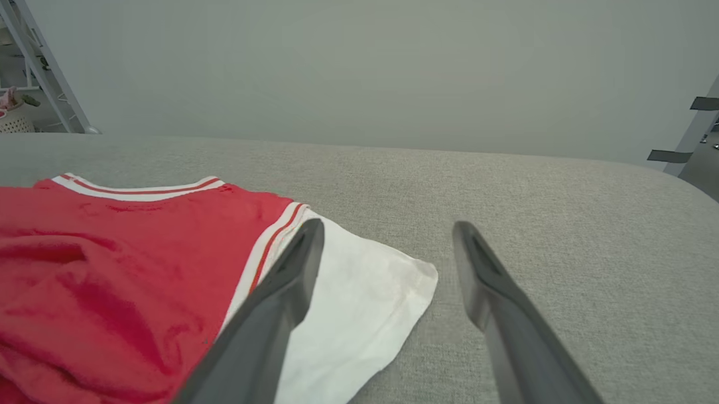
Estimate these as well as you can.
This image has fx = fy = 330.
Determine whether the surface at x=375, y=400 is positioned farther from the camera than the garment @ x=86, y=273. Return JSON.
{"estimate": false}
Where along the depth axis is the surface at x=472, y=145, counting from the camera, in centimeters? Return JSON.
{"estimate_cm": 57.0}
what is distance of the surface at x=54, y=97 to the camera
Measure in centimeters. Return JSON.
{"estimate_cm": 124.7}
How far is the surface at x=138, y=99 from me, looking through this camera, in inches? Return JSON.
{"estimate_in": 26.7}
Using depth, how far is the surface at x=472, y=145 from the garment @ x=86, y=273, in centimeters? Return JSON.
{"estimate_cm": 54.1}
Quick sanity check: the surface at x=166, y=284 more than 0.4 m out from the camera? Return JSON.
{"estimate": false}
